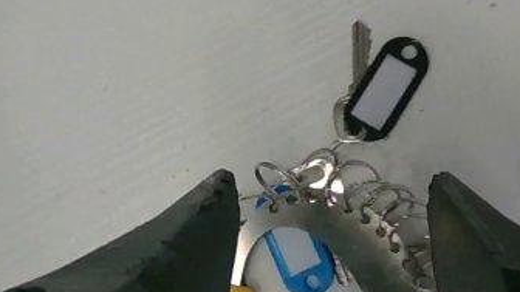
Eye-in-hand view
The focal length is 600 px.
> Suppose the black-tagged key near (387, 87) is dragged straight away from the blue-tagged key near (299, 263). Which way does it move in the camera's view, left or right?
Right
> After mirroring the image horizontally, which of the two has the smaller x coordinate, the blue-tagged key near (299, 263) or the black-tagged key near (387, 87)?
The black-tagged key
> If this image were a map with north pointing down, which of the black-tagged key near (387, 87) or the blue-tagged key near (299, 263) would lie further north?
The blue-tagged key
